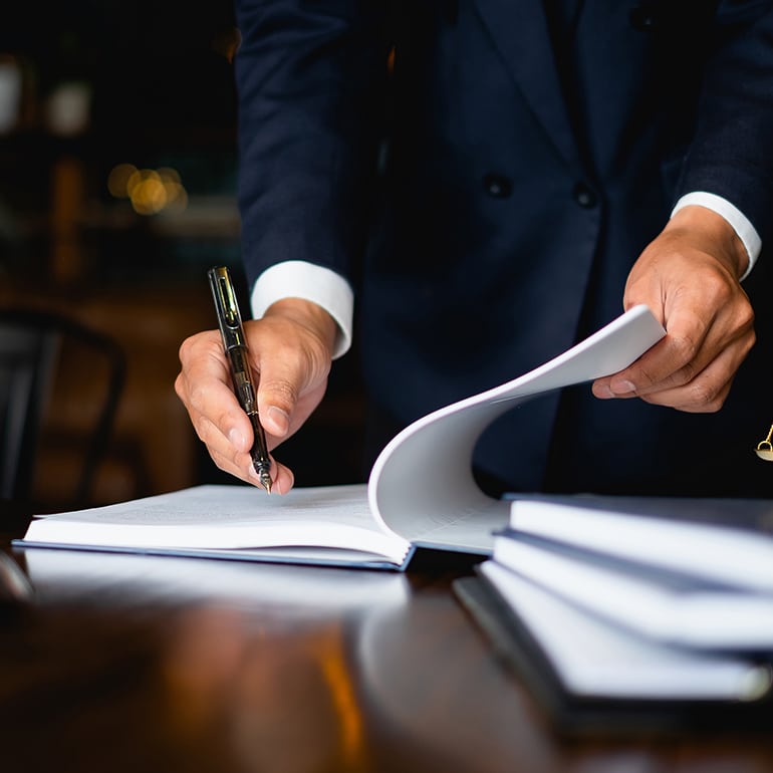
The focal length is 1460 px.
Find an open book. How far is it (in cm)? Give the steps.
Position in the image: (372, 512)
Endpoints: (21, 542), (664, 331)
Size in pixels = √((664 − 21)² + (542 − 331)²) = 677 px
Real size ≈ 35.9 cm
Depth = focal length × real size ÷ size in pixels = 1460 × 35.9 ÷ 677 = 77.4 cm
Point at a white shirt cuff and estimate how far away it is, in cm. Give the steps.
Position in the image: (308, 290)
Endpoints: (261, 274), (352, 314)
Size in pixels = √((352 − 261)² + (314 − 274)²) = 99 px
Real size ≈ 6.7 cm
Depth = focal length × real size ÷ size in pixels = 1460 × 6.7 ÷ 99 = 98.8 cm
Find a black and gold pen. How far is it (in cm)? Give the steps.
Position in the image: (239, 364)
Endpoints: (217, 268), (269, 493)
Size in pixels = √((269 − 217)² + (493 − 268)²) = 231 px
Real size ≈ 13.4 cm
Depth = focal length × real size ÷ size in pixels = 1460 × 13.4 ÷ 231 = 84.7 cm
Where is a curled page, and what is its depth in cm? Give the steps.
Position in the image: (453, 432)
Endpoints: (387, 524), (646, 307)
Size in pixels = √((646 − 387)² + (524 − 307)²) = 338 px
Real size ≈ 17.7 cm
Depth = focal length × real size ÷ size in pixels = 1460 × 17.7 ÷ 338 = 76.5 cm
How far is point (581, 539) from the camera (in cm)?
63.3
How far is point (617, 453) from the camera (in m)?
1.090
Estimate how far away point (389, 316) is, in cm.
115.2
